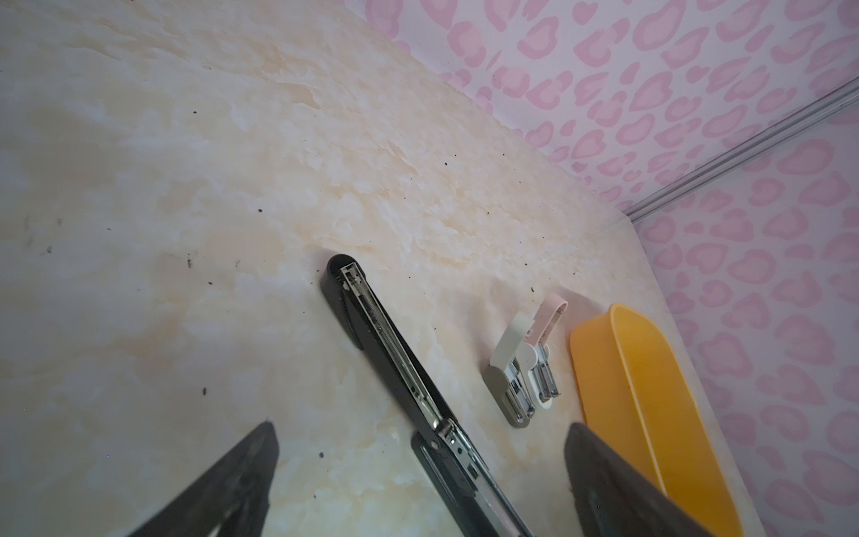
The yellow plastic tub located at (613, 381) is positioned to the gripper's right.
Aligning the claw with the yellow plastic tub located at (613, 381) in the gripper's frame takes 22 cm to the right and 16 cm down.
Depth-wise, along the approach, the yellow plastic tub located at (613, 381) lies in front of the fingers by 18 cm.
